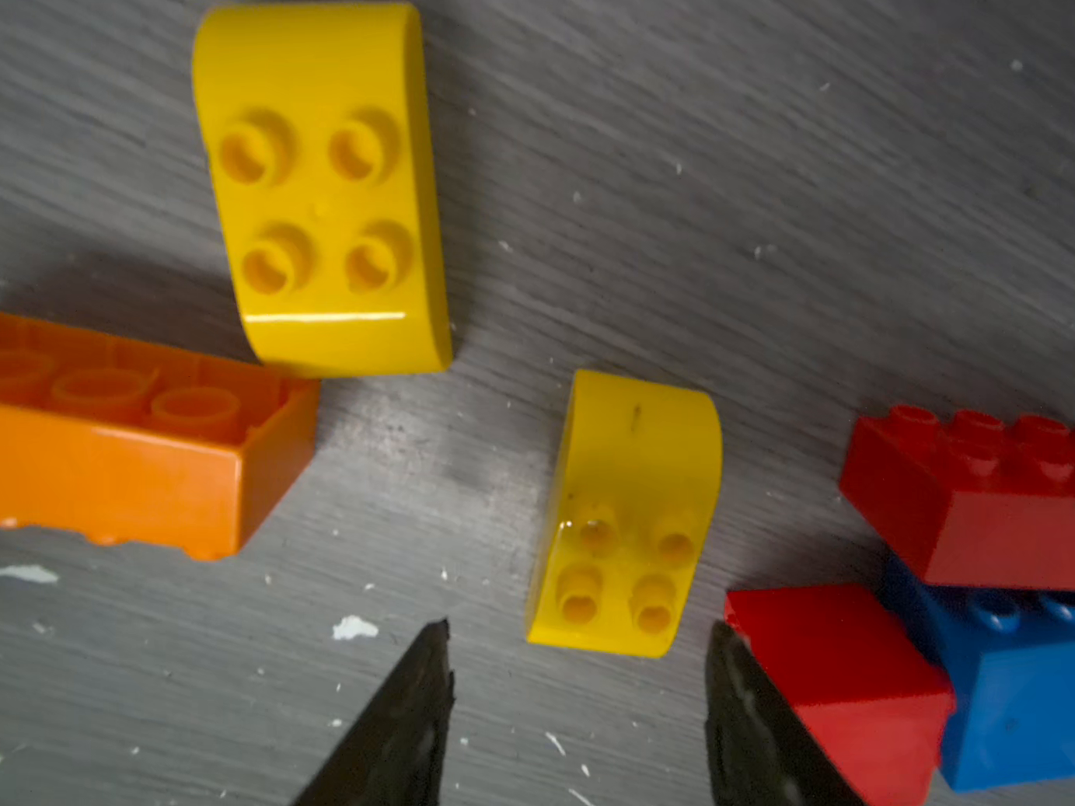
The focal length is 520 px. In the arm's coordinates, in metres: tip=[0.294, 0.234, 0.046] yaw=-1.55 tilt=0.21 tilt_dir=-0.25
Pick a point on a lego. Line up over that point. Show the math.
Lego: pixel (626, 518)
Going straight down, the gripper lands at: (587, 594)
Error right in the picture ≈ 0.008 m
Error up in the picture ≈ 0.016 m
Picture right, in the arm's axes = (cos(yaw), sin(yaw)) = (cos(-1.55), sin(-1.55)) = (0.021, -1.000)
Picture up, in the arm's axes = (-sin(yaw), cos(yaw)) = (1.000, 0.021)
Move = error right * picture right + error up * picture up = 0.008 * (0.021, -1.000) + 0.016 * (1.000, 0.021) = (0.016, -0.008) m
Goal = tip + move = (0.294, 0.234) + (0.016, -0.008) = (0.310, 0.226) m
Length of the move = sqrt(0.016^2 + (-0.008)^2) = 0.018 m
Lined up to begin with (within 0.02 m)? 0.018 < 0.02, so yes
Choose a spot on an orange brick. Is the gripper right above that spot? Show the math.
Orange brick: pixel (51, 436)
Going straight down, the gripper lands at: (587, 594)
Error right in the picture ≈ -0.084 m
Error up in the picture ≈ 0.041 m
Picture right, in the arm's axes = (cos(yaw), sin(yaw)) = (cos(-1.55), sin(-1.55)) = (0.021, -1.000)
Picture up, in the arm's axes = (-sin(yaw), cos(yaw)) = (1.000, 0.021)
Move = error right * picture right + error up * picture up = -0.084 * (0.021, -1.000) + 0.041 * (1.000, 0.021) = (0.039, 0.085) m
Goal = tip + move = (0.294, 0.234) + (0.039, 0.085) = (0.333, 0.319) m
Length of the move = sqrt(0.039^2 + 0.085^2) = 0.094 m
Lined up (within 0.02 m)? 0.094 >= 0.02, so no
